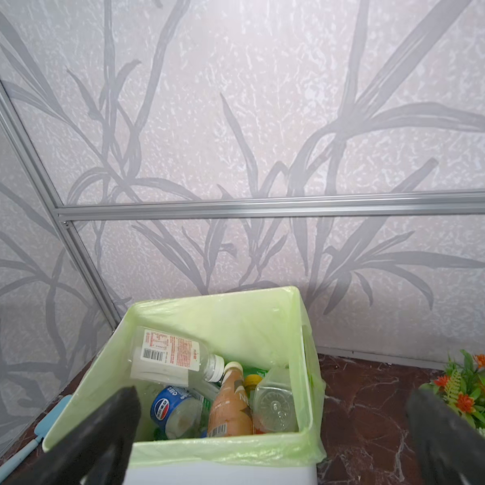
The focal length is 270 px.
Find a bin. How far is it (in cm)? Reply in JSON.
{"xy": [253, 327], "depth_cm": 47.5}
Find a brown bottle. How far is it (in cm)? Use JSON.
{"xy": [229, 415], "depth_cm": 35.0}
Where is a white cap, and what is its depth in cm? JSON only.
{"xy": [218, 371], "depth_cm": 47.3}
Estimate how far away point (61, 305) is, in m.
0.804
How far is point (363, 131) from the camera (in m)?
0.479
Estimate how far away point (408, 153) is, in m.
0.474
